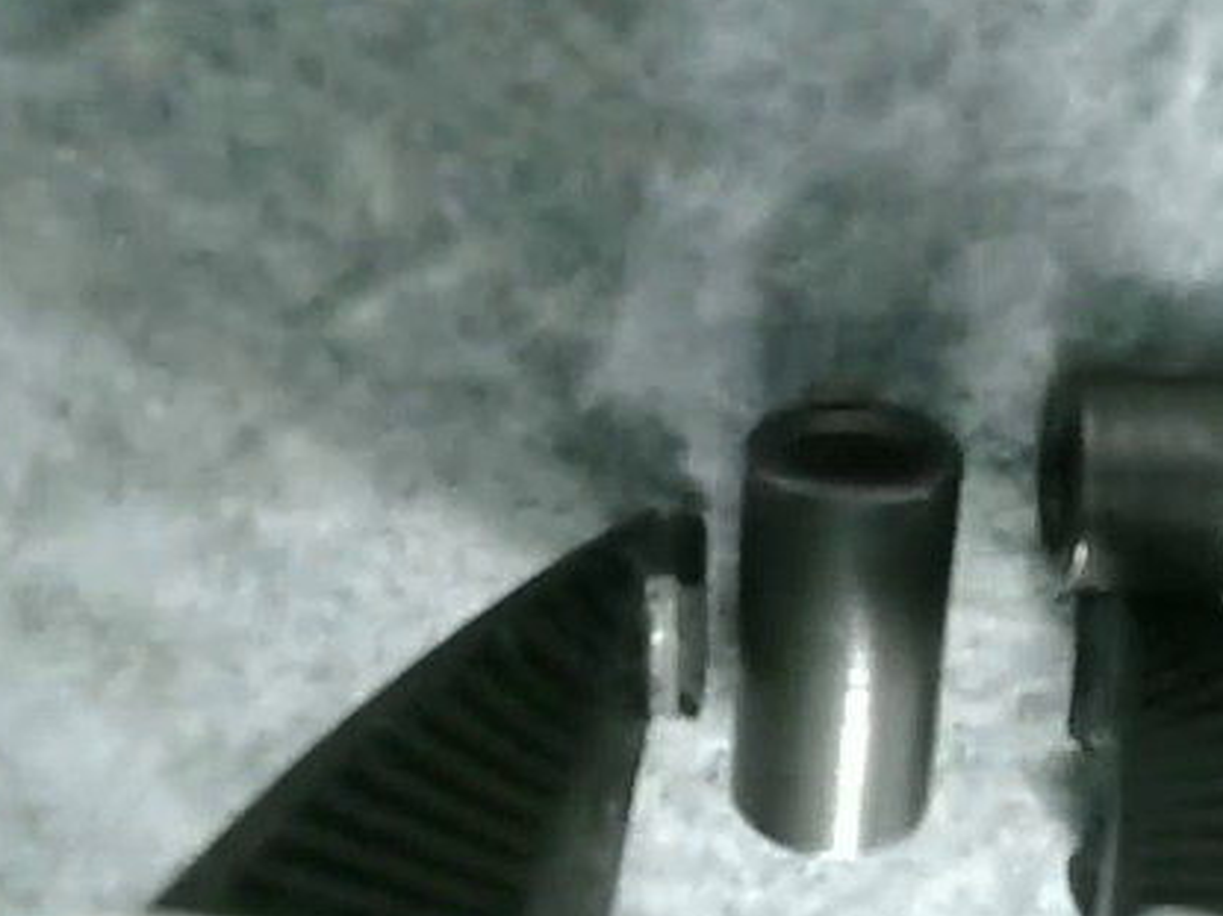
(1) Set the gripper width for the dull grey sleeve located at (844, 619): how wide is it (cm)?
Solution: It measures about 1.8 centimeters.
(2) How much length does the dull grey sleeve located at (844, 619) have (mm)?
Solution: About 40 millimeters, I think.
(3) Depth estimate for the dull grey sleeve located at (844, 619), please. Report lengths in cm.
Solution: Looks like 11.0 centimeters.
